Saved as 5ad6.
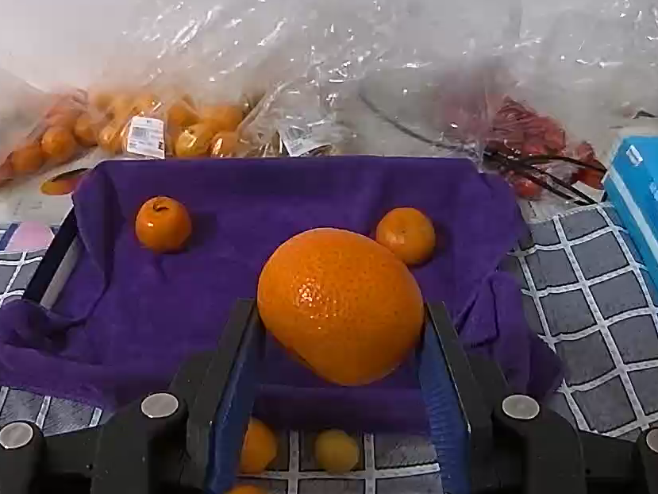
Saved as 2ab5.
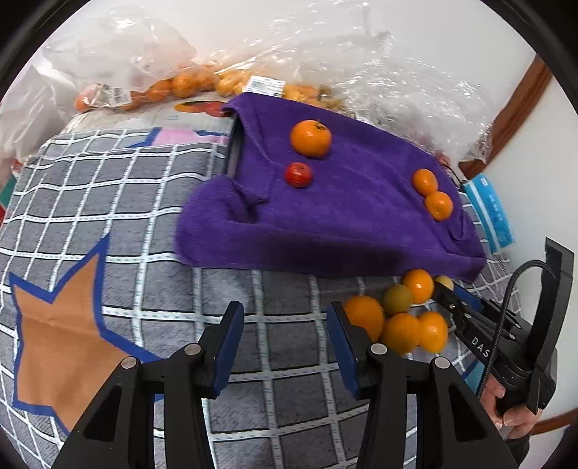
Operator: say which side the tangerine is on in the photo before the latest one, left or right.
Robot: left
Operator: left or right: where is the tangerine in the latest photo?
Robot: right
